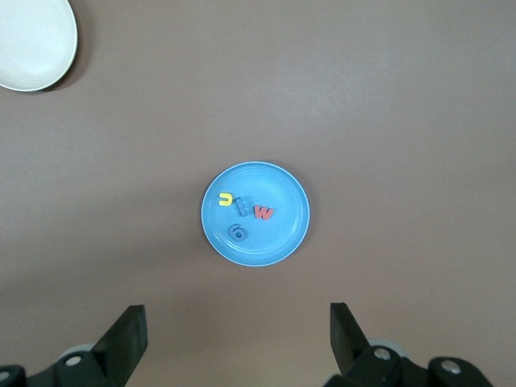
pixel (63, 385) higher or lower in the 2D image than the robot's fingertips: lower
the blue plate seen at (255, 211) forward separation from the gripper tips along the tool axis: 43 centimetres
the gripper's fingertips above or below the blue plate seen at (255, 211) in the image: below
